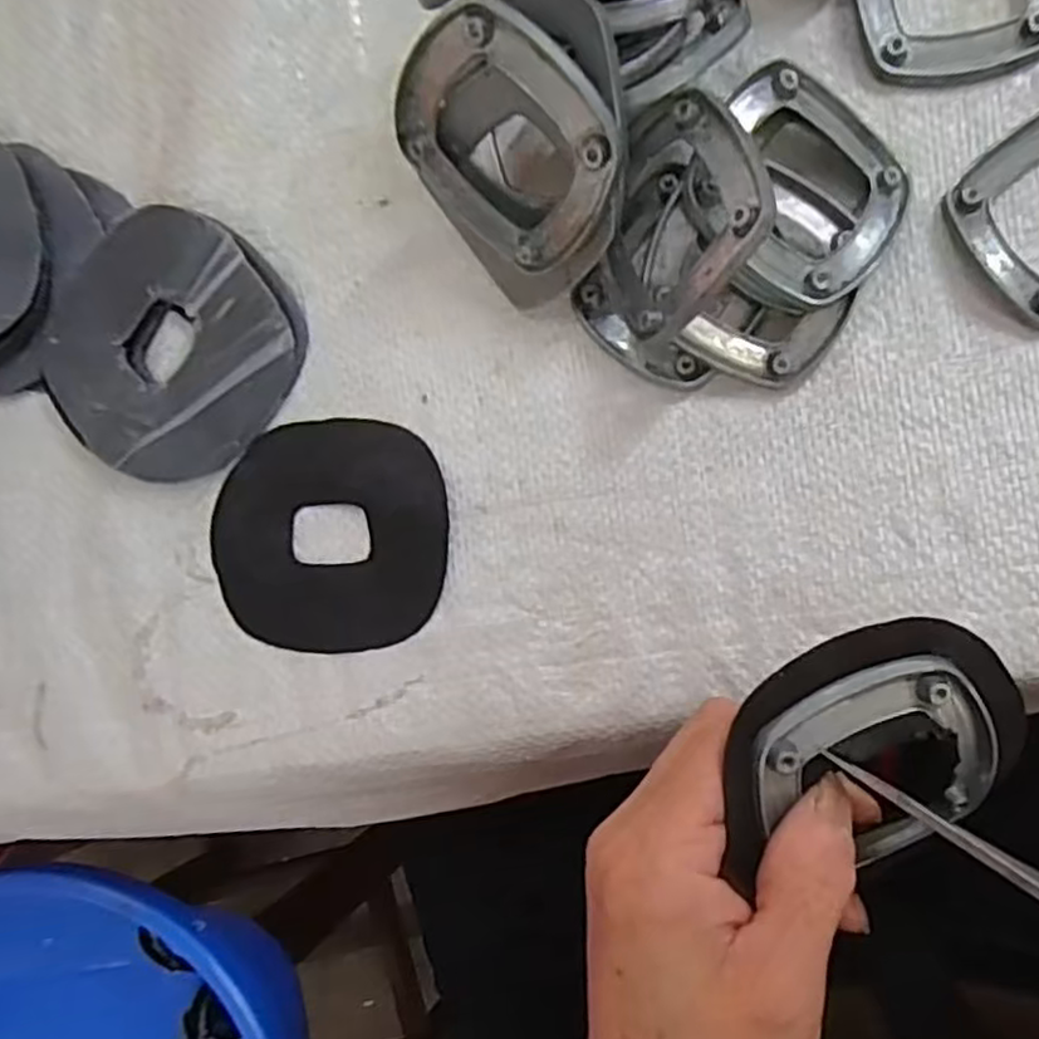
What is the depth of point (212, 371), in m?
0.275
